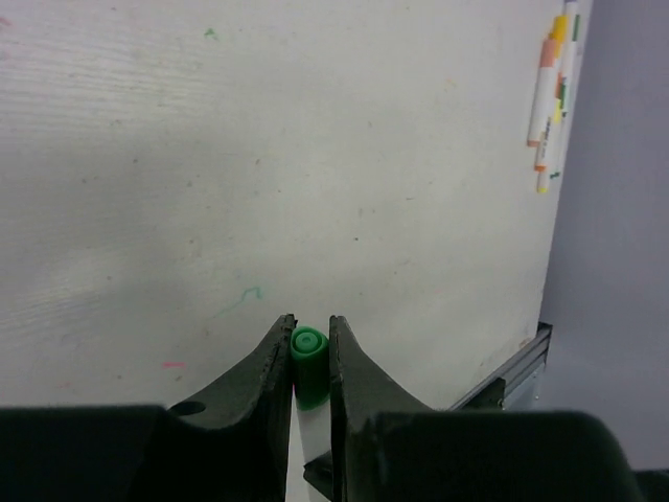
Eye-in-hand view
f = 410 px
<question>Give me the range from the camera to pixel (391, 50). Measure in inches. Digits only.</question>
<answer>11.8</answer>
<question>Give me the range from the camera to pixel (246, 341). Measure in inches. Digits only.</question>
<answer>10.4</answer>
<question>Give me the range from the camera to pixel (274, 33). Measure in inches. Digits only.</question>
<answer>9.1</answer>
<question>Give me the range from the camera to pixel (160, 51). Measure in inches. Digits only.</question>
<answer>7.5</answer>
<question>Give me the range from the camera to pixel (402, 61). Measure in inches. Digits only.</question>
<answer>12.3</answer>
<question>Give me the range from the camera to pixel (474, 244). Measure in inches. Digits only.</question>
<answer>18.2</answer>
